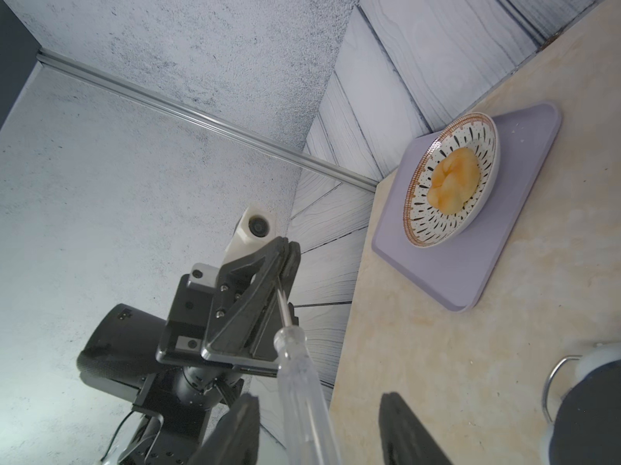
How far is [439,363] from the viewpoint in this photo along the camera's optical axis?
34.6 centimetres

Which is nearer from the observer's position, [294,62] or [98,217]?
[294,62]

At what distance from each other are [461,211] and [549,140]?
0.12 m

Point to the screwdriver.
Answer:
[300,388]

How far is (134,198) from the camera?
27.52 inches

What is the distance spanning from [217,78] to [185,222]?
0.35m

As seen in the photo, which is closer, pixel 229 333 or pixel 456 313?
pixel 229 333

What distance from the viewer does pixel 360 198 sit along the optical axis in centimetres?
78.8

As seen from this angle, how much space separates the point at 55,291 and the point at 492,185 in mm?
893

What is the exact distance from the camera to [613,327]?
19.3cm

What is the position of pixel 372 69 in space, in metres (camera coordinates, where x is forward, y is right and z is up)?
(0.517, 0.122, 0.293)

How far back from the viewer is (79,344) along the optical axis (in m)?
0.62

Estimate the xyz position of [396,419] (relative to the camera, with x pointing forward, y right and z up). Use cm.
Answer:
(7.3, 2.5, -5.1)

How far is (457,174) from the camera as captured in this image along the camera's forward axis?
14.67 inches

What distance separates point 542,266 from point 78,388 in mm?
904

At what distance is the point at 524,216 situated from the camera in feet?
0.95

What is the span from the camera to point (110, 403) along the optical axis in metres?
0.62

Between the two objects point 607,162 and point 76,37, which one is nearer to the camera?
point 607,162
